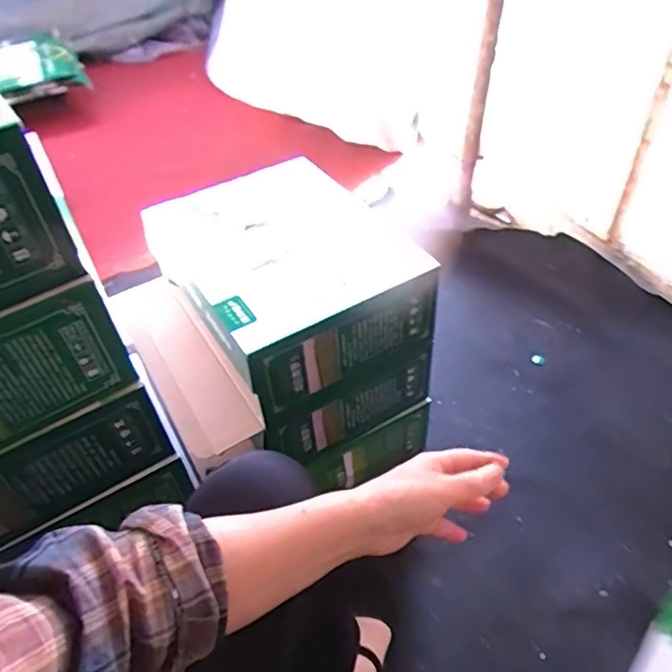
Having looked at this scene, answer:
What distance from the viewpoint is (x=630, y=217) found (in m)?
1.20

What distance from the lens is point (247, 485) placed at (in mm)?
512

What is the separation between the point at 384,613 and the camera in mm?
775

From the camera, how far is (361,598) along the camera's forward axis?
0.78 metres

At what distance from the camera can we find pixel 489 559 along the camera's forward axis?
847mm

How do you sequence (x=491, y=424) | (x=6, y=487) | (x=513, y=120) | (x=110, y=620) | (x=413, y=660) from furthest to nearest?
(x=513, y=120), (x=491, y=424), (x=413, y=660), (x=6, y=487), (x=110, y=620)

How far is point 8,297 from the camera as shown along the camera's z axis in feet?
1.53

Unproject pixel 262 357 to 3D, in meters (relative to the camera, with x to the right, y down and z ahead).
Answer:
(-0.083, 0.024, 0.644)

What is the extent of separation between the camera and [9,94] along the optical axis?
2362 mm

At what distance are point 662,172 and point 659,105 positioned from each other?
0.14 metres

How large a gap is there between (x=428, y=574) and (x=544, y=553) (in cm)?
19.0

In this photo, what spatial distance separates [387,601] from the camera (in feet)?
2.57

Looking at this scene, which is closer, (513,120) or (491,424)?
(491,424)

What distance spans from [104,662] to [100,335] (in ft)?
0.98

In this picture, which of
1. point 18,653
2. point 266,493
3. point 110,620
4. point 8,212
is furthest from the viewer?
point 266,493

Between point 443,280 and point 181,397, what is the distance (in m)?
0.60

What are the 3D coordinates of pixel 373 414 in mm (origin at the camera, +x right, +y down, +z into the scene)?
(56, 118, 852)

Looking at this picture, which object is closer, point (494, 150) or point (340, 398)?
point (340, 398)

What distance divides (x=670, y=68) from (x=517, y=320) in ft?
1.77

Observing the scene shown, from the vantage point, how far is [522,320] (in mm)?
1237

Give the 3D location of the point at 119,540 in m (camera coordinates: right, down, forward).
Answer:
(-0.148, 0.139, 0.386)

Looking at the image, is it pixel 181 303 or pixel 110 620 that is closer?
pixel 110 620

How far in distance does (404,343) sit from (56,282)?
0.45 metres
